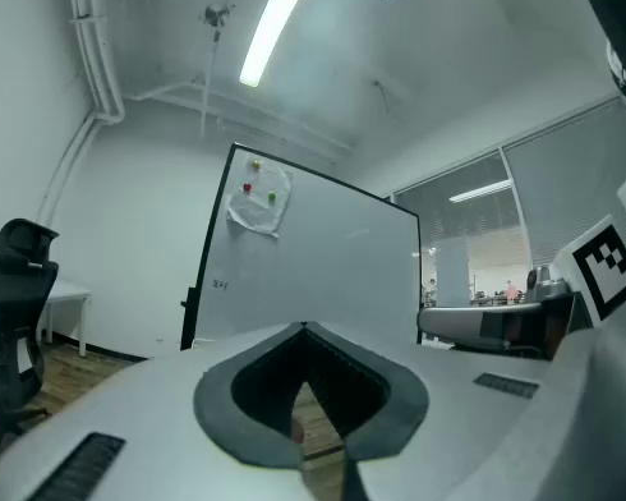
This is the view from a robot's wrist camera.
Range to the point at (446, 271)?
Answer:
about 1.6 meters
Looking at this photo, what's the depth of the point at (203, 68)?
Answer:
about 1.6 meters
closer to camera: the point at (374, 225) or the point at (139, 321)?
Answer:
the point at (374, 225)
Tell me how far into the scene the point at (475, 320) sits, measured from the camera.
Answer:
about 0.1 meters
Determine the distance from the point at (341, 123) to the point at (446, 271).
Answer:
about 2.5 meters
